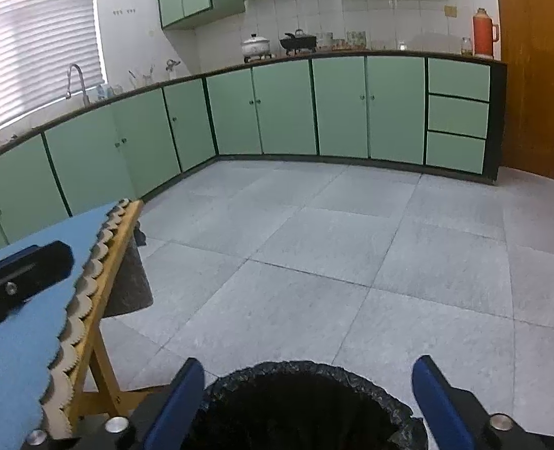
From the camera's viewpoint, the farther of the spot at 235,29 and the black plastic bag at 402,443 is the spot at 235,29.
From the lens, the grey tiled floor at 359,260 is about 1.1 m away.
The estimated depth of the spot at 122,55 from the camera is 2.1 m.
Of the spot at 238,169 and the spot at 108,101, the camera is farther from the spot at 238,169.
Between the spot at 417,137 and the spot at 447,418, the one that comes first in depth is the spot at 447,418.
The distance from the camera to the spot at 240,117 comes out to 2.3 m.
